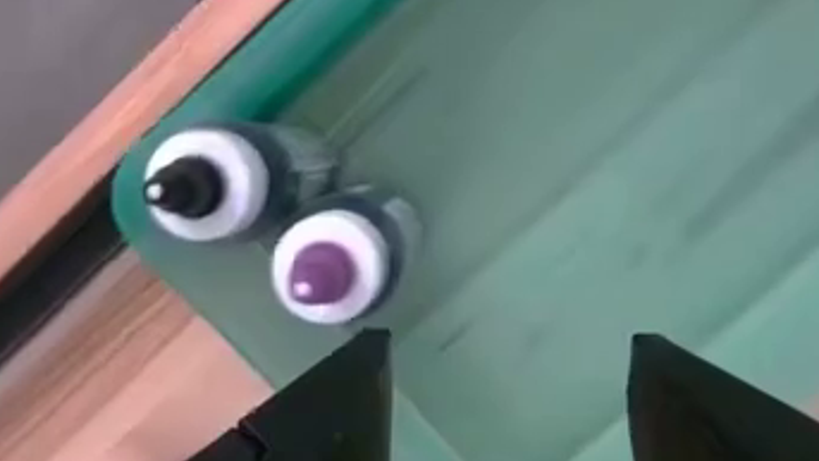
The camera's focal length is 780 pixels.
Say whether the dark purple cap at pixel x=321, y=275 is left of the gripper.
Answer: Yes
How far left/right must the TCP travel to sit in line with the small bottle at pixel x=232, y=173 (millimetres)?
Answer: Left: 64 mm
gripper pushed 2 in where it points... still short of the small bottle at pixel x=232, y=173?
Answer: Yes
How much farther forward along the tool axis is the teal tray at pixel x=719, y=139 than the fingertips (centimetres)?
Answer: 17.7 cm
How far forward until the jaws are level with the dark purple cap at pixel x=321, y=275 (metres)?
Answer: 0.073 m
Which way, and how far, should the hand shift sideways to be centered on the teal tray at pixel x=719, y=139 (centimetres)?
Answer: Right: 8.5 cm
